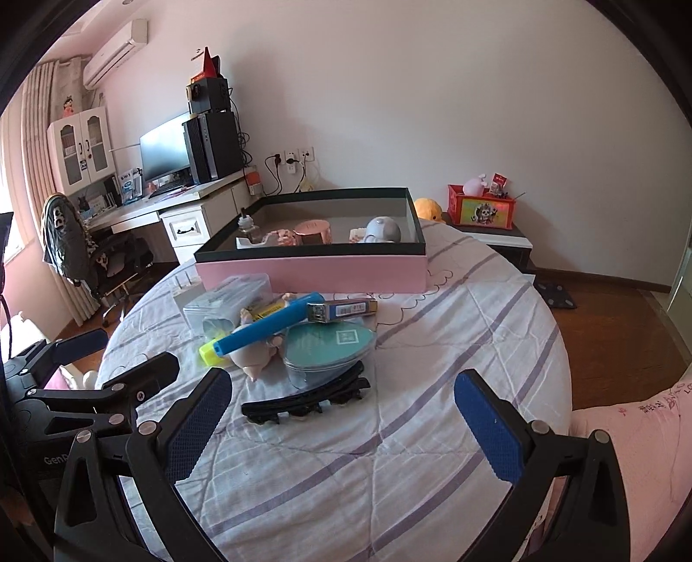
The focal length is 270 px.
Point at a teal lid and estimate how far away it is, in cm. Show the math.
Pixel: (311, 346)
Edges: (284, 347), (371, 344)
Size in the image = sqrt((371 - 284)^2 + (347 - 344)^2) = 87 px
Actual size ≈ 6.5 cm
Distance from the camera = focal length * actual size / size in the image = 270 * 6.5 / 87 = 20.2 cm
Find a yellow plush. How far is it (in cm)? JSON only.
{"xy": [428, 209], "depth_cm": 111.2}
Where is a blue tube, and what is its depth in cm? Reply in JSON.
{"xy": [294, 313], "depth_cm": 20.7}
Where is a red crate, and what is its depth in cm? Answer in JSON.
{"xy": [465, 209], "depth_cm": 113.9}
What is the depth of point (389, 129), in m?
1.17
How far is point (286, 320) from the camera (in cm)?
20.2
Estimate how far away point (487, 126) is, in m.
1.03
